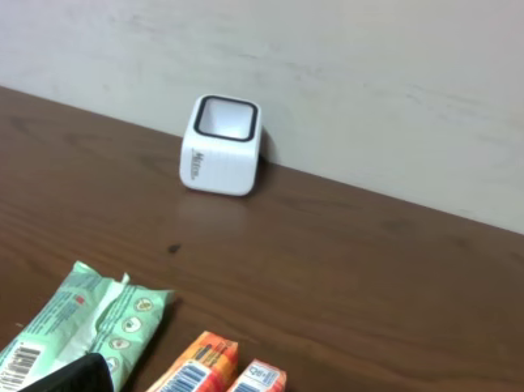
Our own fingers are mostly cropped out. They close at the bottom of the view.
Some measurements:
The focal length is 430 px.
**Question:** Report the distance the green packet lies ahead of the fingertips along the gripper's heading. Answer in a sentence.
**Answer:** The gripper's remaining advance to be level with the green packet is 16.1 cm.

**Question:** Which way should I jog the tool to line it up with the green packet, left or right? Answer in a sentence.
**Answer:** Measured against the claw, the green packet lies left.

